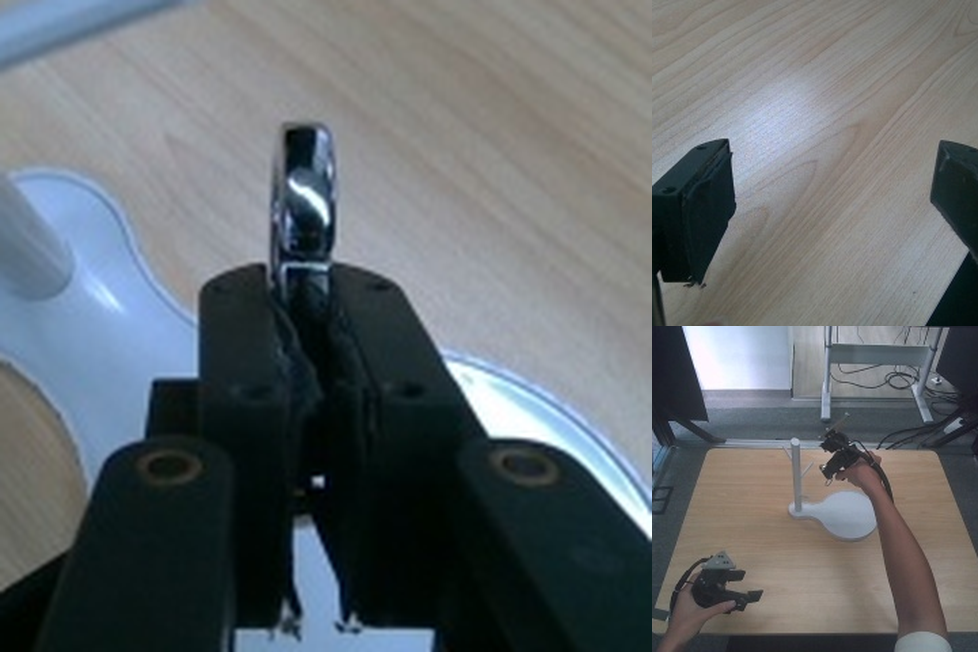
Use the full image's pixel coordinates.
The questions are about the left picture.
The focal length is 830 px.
### Between the spot at pixel (74, 303) and the spot at pixel (546, 17), what's the distance in inches? Roughly is fine.
about 7 in

### Which is closer: the spot at pixel (546, 17), the spot at pixel (142, 470)?
the spot at pixel (142, 470)

### Does the spot at pixel (638, 24) lie farther from the camera than the spot at pixel (74, 253)?
yes

### How far does the spot at pixel (74, 303) lie from the point of view of this shot in inches? Roughly is fine.
about 9 in

